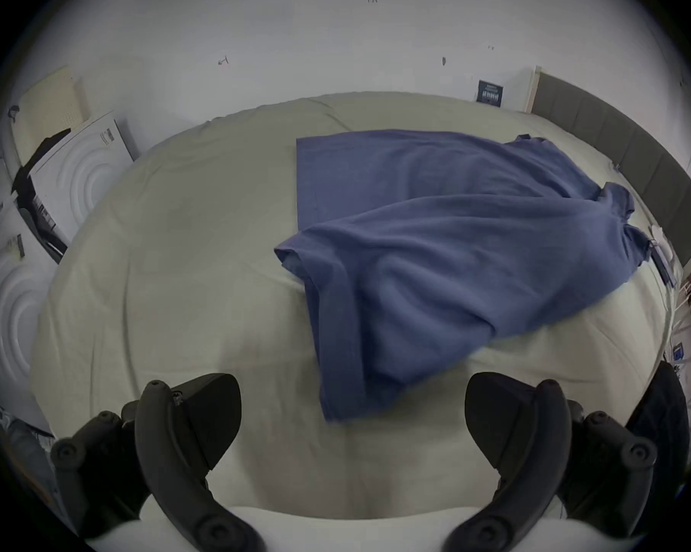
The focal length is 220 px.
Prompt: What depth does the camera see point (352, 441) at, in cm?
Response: ~9.8 cm

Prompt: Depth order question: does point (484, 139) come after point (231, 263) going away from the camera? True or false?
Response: true

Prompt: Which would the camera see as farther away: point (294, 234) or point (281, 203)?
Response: point (281, 203)

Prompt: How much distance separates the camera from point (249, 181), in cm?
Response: ~24.5 cm

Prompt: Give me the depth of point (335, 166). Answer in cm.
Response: ~24.2 cm

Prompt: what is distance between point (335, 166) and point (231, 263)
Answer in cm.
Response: ~16.6 cm

